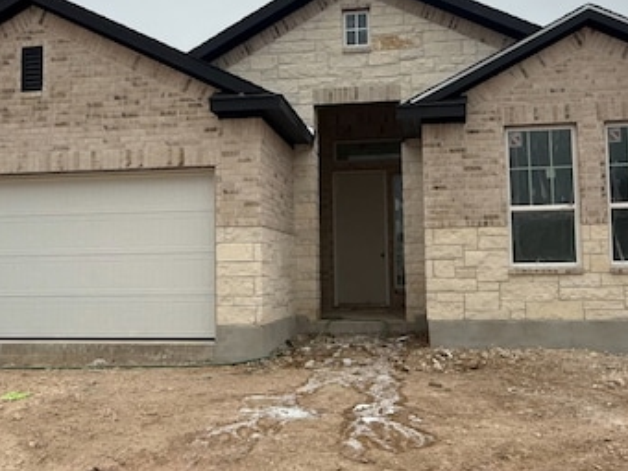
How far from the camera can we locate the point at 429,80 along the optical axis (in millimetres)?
12505

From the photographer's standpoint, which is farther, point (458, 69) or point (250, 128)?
point (458, 69)

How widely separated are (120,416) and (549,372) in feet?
16.6

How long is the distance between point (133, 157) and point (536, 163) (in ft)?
18.3

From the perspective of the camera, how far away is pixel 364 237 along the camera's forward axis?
15097mm

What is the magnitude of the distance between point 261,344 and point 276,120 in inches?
128

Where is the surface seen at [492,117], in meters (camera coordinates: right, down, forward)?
(2.48, -1.65, 10.11)

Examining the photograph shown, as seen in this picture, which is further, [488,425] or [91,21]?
[91,21]

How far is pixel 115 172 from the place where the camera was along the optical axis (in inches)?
396

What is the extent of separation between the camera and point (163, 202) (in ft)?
33.1

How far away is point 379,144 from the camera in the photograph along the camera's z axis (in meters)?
14.9

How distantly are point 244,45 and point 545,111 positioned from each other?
560 cm

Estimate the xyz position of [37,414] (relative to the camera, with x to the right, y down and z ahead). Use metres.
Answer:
(-2.77, 1.79, 7.23)

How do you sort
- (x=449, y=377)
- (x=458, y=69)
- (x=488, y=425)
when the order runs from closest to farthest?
1. (x=488, y=425)
2. (x=449, y=377)
3. (x=458, y=69)

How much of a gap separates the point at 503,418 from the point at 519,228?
385 centimetres

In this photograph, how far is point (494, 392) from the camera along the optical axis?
26.0ft

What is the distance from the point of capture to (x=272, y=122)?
10.6m

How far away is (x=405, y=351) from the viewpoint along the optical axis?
1045cm

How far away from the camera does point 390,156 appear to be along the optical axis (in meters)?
14.9

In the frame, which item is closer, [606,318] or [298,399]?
[298,399]

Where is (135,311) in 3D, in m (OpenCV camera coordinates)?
(-2.48, 1.05, 10.01)

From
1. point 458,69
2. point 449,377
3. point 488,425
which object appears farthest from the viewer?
point 458,69

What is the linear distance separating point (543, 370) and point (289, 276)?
4.52 meters
